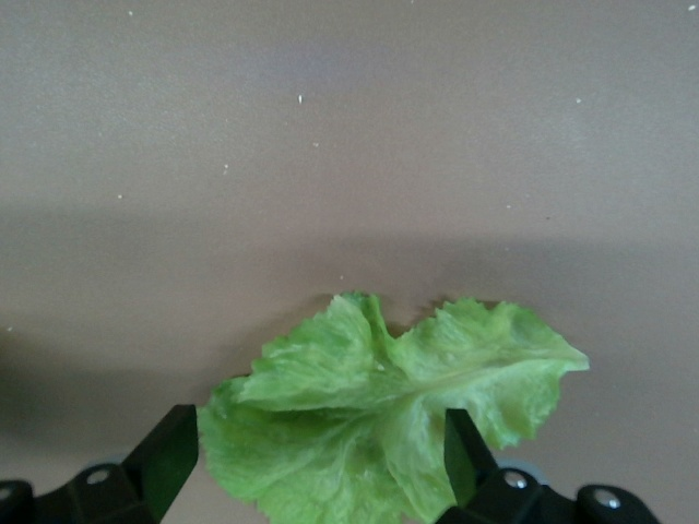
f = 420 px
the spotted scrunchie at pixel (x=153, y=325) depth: not visible
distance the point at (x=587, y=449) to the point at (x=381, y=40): 20.8 cm
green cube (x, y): not in view
